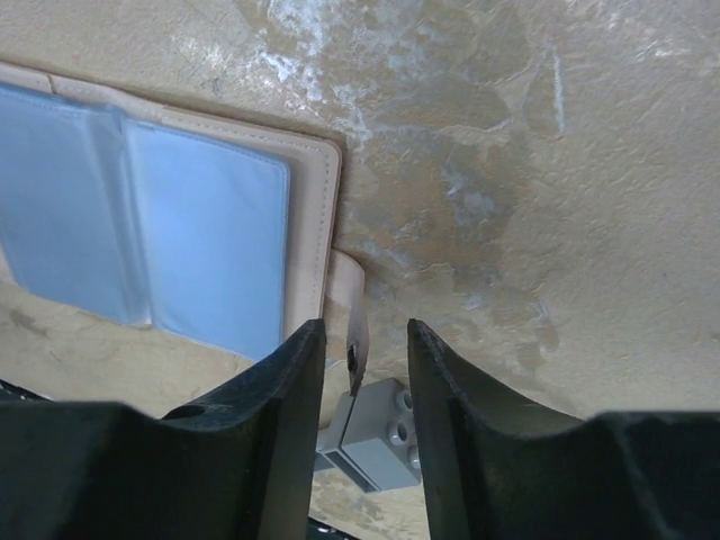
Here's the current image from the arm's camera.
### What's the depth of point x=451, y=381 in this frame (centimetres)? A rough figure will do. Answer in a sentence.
The z-distance from the camera to point x=451, y=381 is 9 centimetres.

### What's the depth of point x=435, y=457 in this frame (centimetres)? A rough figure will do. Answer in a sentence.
The z-distance from the camera to point x=435, y=457 is 9 centimetres.

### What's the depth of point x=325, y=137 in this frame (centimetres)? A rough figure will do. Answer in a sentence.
The z-distance from the camera to point x=325, y=137 is 14 centimetres.

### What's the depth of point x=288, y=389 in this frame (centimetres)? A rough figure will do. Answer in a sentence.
The z-distance from the camera to point x=288, y=389 is 9 centimetres.

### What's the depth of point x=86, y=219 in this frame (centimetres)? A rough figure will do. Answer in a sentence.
The z-distance from the camera to point x=86, y=219 is 17 centimetres.

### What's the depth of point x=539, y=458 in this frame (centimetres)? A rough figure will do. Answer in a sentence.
The z-distance from the camera to point x=539, y=458 is 4 centimetres.

